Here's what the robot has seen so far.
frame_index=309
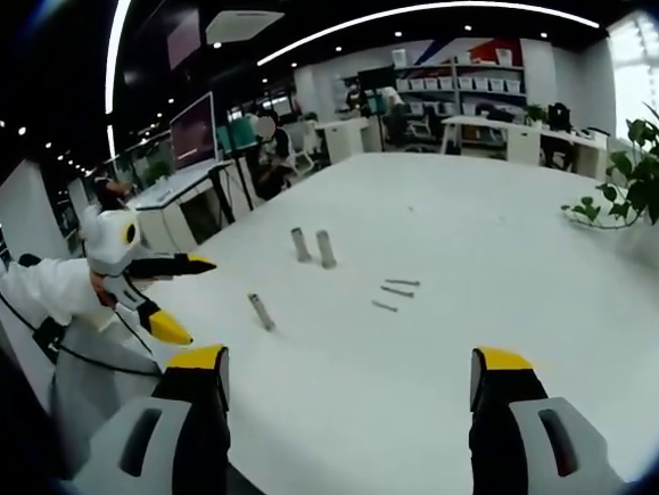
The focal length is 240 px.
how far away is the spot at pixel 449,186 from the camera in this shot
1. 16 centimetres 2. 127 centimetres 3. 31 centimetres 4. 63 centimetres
4
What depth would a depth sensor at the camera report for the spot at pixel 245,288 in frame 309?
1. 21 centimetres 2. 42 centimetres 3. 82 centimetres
2
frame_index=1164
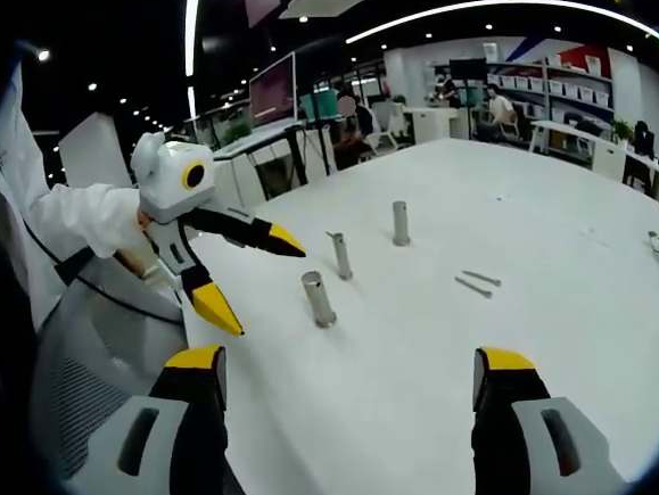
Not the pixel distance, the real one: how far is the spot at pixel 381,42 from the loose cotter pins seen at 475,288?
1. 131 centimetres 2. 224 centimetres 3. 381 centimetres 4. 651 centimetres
4
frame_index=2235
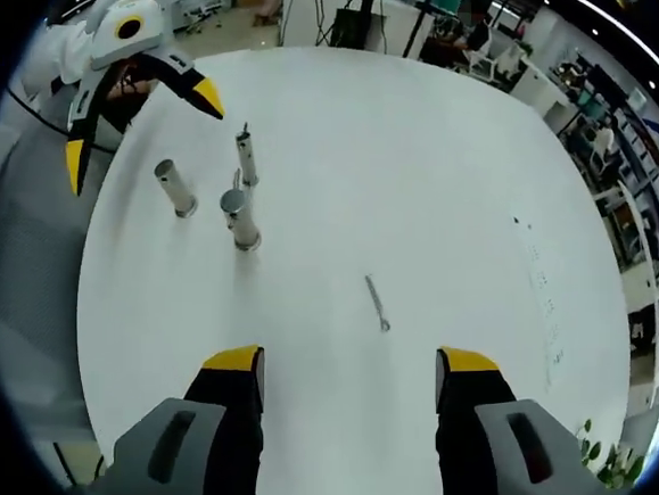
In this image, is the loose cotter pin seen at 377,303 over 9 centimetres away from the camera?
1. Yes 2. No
1
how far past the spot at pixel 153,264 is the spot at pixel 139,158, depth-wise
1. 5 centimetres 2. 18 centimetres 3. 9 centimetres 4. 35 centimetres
1
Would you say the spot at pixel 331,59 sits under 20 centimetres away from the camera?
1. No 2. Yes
1
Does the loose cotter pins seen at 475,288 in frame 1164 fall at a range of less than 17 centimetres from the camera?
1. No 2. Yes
1
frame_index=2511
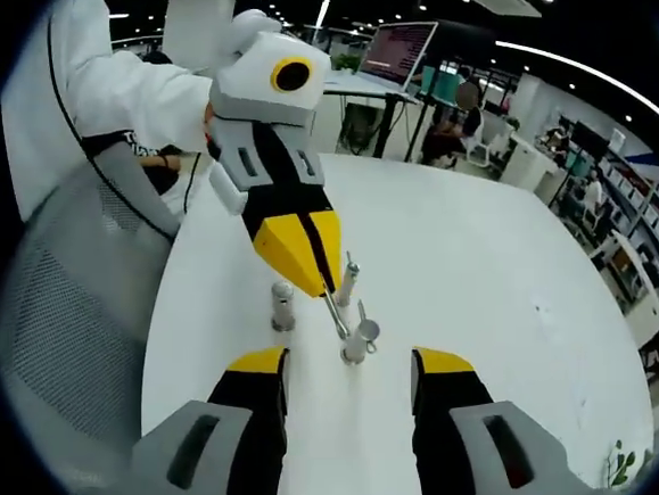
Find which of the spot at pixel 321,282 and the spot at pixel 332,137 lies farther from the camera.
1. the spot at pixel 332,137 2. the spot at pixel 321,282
1
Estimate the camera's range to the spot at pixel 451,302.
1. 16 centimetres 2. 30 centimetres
2
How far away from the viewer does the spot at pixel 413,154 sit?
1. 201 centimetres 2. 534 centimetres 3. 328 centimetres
1
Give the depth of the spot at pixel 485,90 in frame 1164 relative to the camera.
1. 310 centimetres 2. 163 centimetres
1
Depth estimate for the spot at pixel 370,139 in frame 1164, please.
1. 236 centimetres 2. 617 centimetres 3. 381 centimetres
1
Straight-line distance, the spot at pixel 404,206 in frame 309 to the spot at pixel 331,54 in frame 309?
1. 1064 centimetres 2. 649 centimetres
2
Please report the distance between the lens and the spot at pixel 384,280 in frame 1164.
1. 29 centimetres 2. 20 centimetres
1
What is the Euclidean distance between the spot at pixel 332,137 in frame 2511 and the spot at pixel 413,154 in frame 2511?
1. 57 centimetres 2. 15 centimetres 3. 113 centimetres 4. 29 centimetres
3
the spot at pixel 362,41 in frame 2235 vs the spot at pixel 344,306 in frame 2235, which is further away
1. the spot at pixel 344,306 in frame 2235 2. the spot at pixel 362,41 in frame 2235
2
